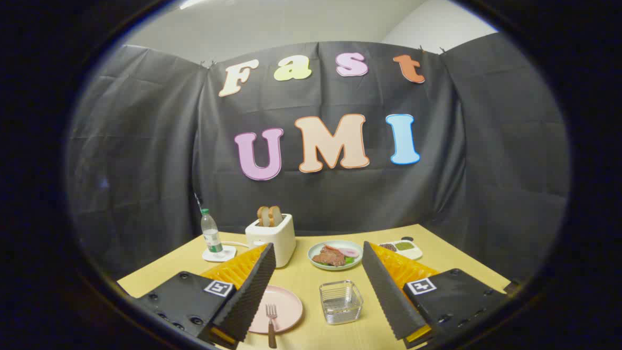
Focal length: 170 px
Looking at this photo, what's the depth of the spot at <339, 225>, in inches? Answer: 33.8 inches
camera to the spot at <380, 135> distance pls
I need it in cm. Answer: 80.9 centimeters
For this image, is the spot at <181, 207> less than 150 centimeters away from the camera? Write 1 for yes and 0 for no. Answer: 1
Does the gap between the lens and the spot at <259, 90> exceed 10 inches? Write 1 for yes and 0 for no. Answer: 1
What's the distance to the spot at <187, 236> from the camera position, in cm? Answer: 83.7 centimeters
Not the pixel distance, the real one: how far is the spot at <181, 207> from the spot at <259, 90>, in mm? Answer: 947 millimeters
